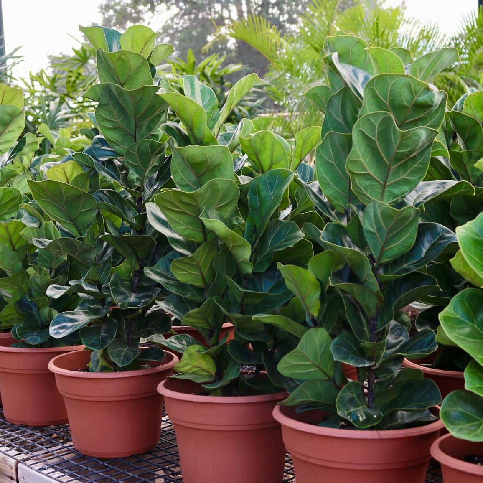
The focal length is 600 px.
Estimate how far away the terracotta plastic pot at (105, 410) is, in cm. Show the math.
Endpoints: (48, 362), (176, 362)
Physical span ≈ 26.2 cm
Span in the image = 176 − 48 = 128 px
Distance from the camera = focal length × physical span ÷ span in the image = 600 × 26.2 ÷ 128 = 122.8 cm
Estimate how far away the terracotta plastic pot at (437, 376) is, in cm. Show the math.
Endpoints: (402, 365), (464, 379)
Physical span ≈ 11.4 cm
Span in the image = √((464 − 402)² + (379 − 365)²) = 64 px
Distance from the camera = focal length × physical span ÷ span in the image = 600 × 11.4 ÷ 64 = 106.9 cm
